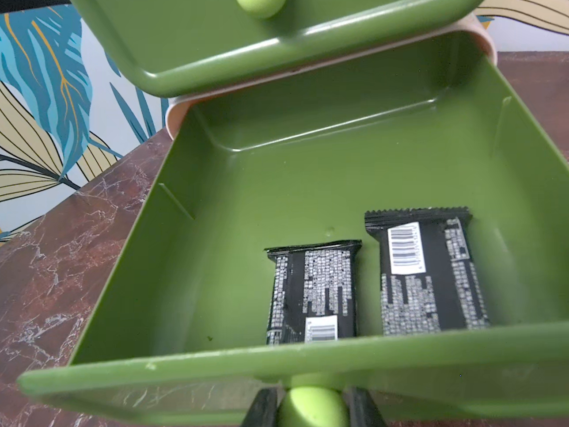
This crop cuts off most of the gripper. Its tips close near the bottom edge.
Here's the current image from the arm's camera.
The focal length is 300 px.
> Do I correct left or right to get aligned with the black packet at column 431, row 299? Answer in JSON.
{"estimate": "right"}
> how much further forward from the gripper tips to the black packet at column 431, row 299
Answer in millimeters. Answer in JSON.
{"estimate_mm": 38}
